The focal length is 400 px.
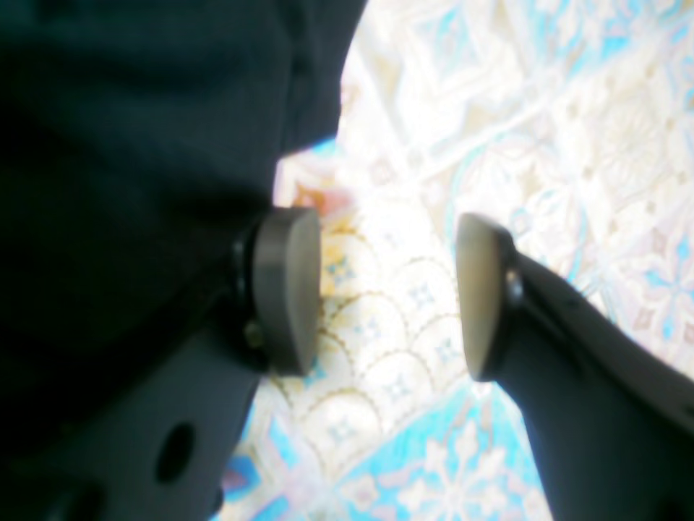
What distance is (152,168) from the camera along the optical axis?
122mm

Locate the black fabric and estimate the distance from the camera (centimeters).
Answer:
[63, 145], 12.7 centimeters

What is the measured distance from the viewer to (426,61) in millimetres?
173

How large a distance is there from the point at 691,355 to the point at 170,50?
0.31 m

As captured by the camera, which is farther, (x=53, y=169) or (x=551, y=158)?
(x=551, y=158)

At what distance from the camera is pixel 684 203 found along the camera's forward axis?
0.22m

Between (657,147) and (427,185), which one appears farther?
(657,147)

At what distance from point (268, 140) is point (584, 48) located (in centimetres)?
18.2

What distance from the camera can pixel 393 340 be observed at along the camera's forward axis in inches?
6.67

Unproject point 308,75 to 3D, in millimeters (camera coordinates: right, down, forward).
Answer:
(-14, -71, 154)

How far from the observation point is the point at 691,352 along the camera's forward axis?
22.8 cm

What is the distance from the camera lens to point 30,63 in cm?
12.1

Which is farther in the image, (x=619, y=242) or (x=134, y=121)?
(x=619, y=242)

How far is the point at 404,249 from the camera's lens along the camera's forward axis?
6.72 inches

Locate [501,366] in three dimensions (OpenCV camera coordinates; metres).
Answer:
(0.035, 0.024, 0.086)

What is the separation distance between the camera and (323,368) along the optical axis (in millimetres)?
161

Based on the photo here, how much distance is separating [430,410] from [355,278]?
0.228 feet

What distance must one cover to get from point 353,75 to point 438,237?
0.253ft
